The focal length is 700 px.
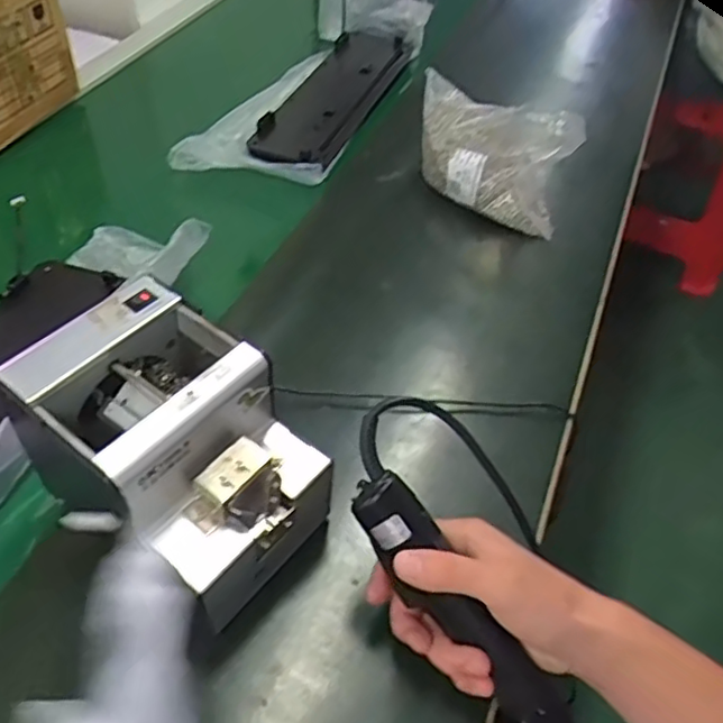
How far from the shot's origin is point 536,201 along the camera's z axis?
0.776 meters

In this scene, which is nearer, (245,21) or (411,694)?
(411,694)

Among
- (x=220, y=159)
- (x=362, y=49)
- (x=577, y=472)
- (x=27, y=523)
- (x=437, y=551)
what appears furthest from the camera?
(x=577, y=472)

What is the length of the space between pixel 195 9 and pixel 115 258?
0.677m

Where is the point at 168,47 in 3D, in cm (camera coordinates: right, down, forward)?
(-57.1, -93.1, 208.5)

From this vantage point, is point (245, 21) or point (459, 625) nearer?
point (459, 625)

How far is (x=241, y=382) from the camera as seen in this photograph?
17.76 inches

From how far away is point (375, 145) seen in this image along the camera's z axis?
0.874m

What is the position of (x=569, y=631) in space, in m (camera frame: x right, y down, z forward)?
(0.124, 0.160, 0.418)

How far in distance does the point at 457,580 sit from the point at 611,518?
143.2 cm

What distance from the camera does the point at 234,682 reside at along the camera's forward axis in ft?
1.516

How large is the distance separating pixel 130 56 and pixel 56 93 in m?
0.189

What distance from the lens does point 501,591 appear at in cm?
41.2

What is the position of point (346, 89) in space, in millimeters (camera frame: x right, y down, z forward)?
(-21, -379, 978)

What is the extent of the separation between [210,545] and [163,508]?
38 millimetres

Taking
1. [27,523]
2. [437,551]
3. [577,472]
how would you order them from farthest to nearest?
[577,472] > [27,523] > [437,551]

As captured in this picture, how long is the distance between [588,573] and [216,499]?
1.569 m

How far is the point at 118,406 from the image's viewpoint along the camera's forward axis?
17.95 inches

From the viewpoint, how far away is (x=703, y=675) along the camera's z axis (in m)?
0.423

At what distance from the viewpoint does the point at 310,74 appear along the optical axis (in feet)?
3.214

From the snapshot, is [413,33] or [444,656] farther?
[413,33]

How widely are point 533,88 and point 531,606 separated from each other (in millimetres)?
1103

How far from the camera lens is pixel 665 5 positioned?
116.6 cm
